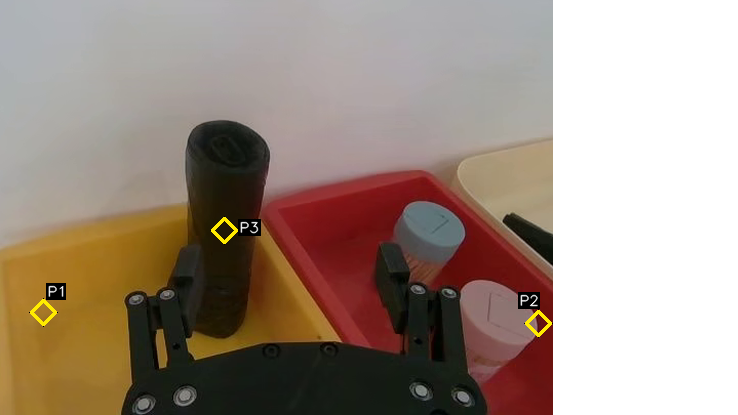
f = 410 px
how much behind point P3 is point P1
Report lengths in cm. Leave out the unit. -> 6.0
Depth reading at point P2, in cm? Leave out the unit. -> 31.2
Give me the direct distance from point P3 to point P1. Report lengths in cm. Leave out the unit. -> 16.5
